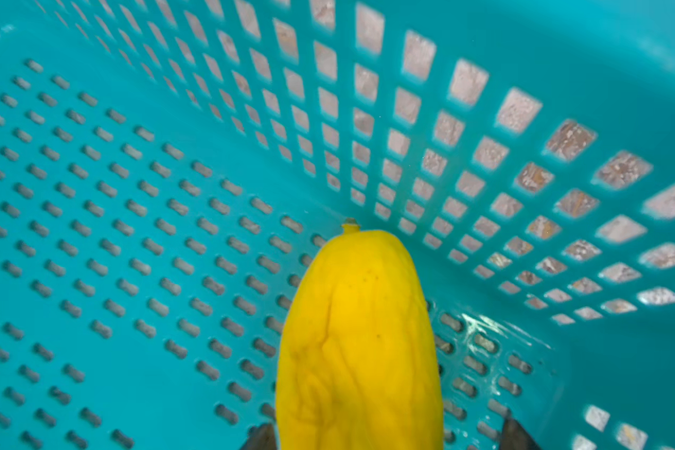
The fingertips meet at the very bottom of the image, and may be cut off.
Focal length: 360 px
Lining my fingers up with the elongated wrinkled yellow fruit takes a sideways move of 6 mm to the left.
The elongated wrinkled yellow fruit lies ahead of the gripper tips, along the gripper axis, by 8 mm.
